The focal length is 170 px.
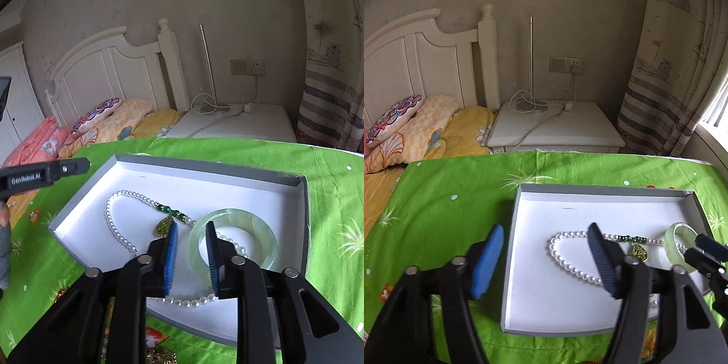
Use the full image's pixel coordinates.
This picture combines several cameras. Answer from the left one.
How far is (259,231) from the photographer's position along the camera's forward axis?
142 millimetres

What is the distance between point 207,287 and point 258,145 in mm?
229

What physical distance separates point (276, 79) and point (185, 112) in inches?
21.33

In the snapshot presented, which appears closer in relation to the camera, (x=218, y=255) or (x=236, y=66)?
(x=218, y=255)

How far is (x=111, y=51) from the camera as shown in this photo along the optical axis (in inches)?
31.48

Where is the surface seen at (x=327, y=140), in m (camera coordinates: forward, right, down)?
(0.439, 0.516, -0.152)

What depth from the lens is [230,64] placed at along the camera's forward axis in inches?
27.94

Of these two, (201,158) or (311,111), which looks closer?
(201,158)

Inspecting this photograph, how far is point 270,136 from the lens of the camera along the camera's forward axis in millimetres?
540

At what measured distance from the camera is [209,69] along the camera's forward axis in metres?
0.704

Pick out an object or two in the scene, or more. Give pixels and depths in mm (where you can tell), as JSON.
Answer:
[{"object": "pale green jade bangle", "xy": [247, 224]}, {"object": "gold-green pendant", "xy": [164, 225]}, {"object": "grey box", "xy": [205, 168], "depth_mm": 217}, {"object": "pearl necklace", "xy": [111, 223]}]

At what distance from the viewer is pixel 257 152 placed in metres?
0.250

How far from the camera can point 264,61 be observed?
62.6 centimetres

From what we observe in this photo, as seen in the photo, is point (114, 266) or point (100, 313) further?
point (114, 266)

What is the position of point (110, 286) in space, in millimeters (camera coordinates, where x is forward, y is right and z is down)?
(65, -34, 48)

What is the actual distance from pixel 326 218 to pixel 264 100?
2.746 ft

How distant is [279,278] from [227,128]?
2.107ft

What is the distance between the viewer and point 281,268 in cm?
12.0
